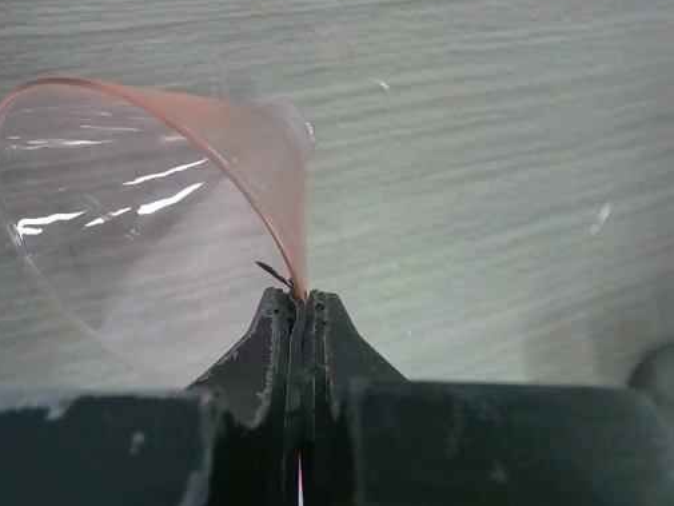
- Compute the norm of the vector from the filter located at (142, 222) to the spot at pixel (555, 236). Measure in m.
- My estimate is 0.246 m.
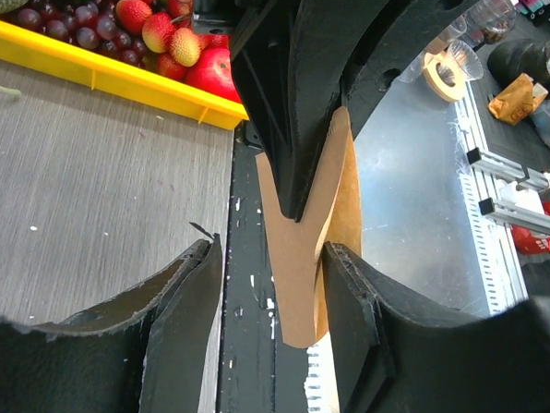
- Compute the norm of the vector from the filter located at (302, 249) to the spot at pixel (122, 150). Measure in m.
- My estimate is 0.304 m.
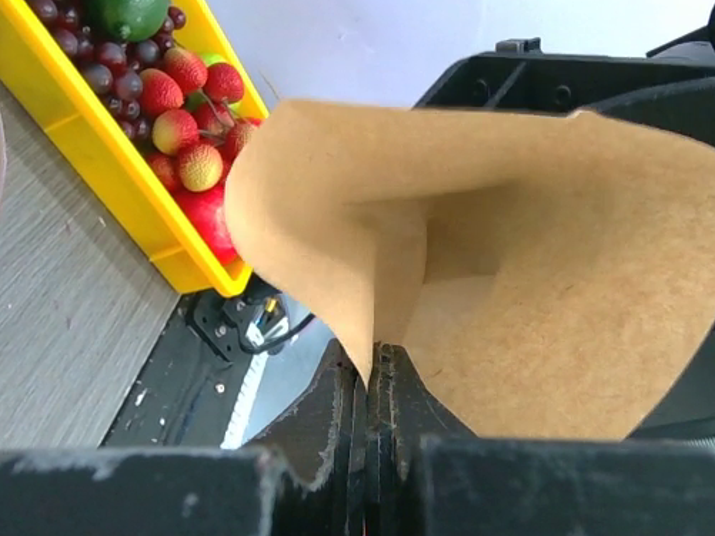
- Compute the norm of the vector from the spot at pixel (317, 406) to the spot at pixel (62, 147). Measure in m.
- My estimate is 0.409 m.
